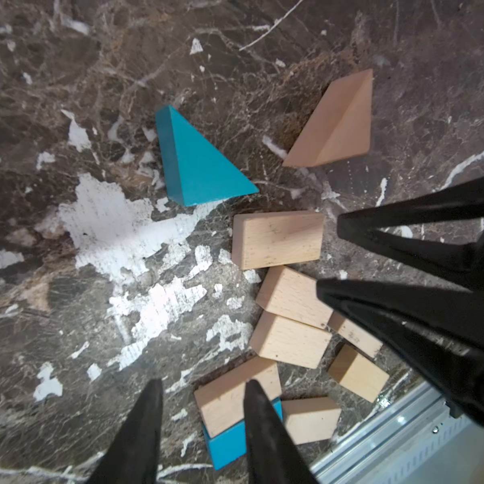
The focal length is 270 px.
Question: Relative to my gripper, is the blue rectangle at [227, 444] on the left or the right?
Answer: right

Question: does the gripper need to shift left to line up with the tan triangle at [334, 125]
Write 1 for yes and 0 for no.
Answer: 0

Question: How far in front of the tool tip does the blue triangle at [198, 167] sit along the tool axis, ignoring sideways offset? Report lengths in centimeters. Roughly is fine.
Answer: ~6 centimeters

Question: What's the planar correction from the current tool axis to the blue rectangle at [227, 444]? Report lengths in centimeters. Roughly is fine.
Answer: right by 2 centimeters, down by 12 centimeters

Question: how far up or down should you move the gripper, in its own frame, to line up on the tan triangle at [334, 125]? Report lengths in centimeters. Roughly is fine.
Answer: up by 7 centimeters

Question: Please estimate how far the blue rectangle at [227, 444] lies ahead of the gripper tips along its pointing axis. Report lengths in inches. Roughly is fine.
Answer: ~2 inches

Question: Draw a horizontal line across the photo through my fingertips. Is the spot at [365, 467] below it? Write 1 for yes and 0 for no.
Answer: 1

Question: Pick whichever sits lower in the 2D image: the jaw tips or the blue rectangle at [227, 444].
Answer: the blue rectangle at [227, 444]

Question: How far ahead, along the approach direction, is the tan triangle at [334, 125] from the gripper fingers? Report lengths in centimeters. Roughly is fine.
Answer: ~9 centimeters

